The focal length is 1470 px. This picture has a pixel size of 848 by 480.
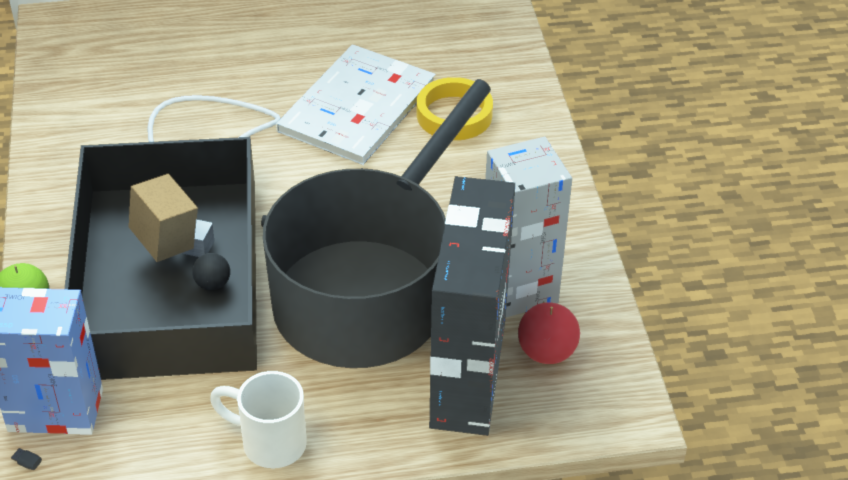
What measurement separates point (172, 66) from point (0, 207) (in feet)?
3.37

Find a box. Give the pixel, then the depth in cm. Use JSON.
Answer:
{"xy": [534, 220], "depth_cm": 156.1}

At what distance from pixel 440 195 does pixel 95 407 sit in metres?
0.50

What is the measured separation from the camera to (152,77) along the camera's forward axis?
1.95 m

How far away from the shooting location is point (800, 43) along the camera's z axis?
3.25m

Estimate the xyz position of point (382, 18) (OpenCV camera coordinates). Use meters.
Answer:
(-0.058, -0.308, 2.049)

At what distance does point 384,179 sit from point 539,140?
0.19 meters

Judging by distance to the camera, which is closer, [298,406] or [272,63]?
[298,406]

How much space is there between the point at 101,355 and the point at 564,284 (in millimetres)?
525

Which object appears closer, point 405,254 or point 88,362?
point 88,362

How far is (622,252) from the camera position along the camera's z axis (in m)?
2.79

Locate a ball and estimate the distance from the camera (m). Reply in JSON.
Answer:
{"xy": [211, 271], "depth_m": 1.648}

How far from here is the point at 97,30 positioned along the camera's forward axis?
2.02 metres

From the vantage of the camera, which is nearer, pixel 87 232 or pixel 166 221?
pixel 166 221

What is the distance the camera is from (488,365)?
1.46 m

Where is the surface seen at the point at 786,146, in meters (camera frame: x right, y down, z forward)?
(0.740, -0.191, 3.009)

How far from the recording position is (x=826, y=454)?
246.1cm

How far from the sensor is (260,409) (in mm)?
1533

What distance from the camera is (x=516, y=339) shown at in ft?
5.36
